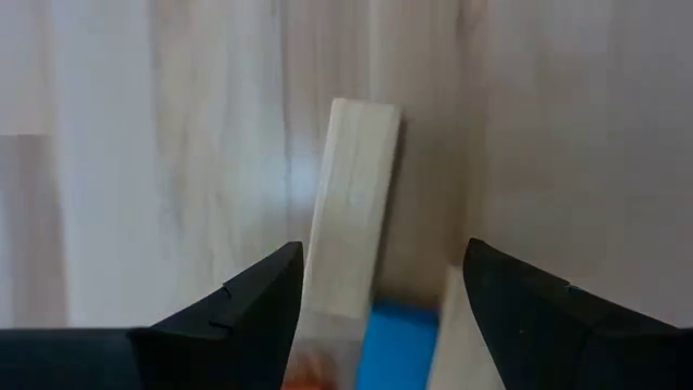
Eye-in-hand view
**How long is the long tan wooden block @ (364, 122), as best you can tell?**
about 8.2 centimeters

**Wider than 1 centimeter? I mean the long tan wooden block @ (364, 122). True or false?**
true

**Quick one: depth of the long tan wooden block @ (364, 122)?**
about 13.4 centimeters

